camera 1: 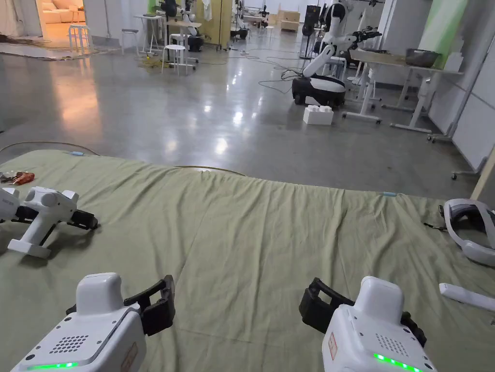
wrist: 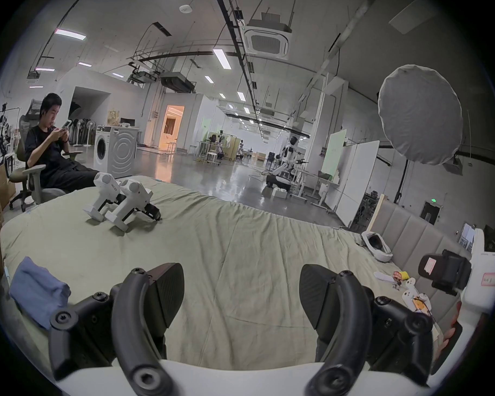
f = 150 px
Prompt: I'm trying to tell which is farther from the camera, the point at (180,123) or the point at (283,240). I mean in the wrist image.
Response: point at (180,123)

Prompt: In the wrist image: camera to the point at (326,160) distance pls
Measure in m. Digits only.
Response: 4.03

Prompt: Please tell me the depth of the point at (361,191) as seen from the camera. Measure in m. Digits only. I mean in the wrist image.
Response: 2.33

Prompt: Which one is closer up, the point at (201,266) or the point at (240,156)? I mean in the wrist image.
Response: point at (201,266)

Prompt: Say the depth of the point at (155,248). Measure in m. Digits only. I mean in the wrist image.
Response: 0.42

